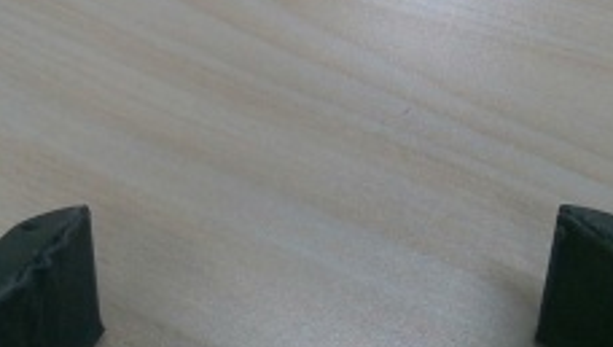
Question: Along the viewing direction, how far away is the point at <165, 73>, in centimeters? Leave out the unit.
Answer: 13.1

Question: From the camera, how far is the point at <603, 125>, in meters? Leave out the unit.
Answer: 0.131

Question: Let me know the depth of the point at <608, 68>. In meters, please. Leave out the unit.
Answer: 0.139

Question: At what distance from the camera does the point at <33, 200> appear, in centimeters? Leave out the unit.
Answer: 11.3

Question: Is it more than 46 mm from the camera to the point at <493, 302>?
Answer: yes

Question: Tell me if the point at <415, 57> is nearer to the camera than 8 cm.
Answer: no

